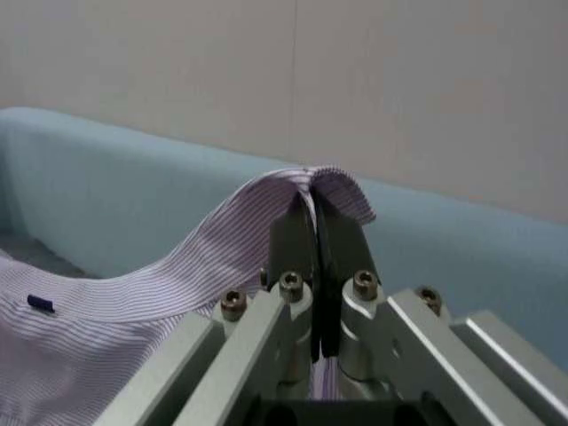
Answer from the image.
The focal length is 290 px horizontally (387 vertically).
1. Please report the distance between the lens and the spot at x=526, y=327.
Maybe 490 millimetres.
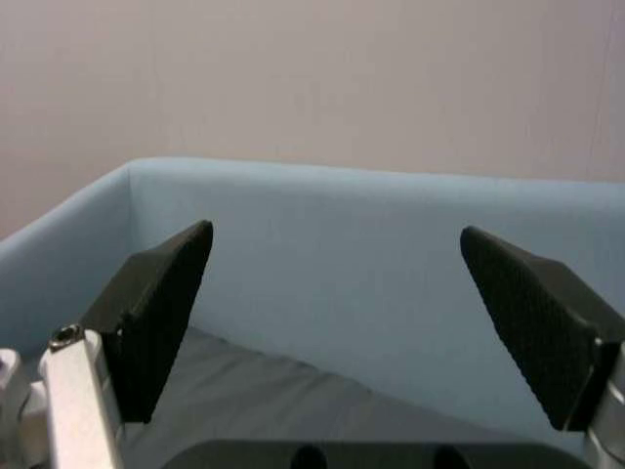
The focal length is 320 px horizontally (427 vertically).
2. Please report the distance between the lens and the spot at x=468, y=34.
Maybe 664 millimetres.
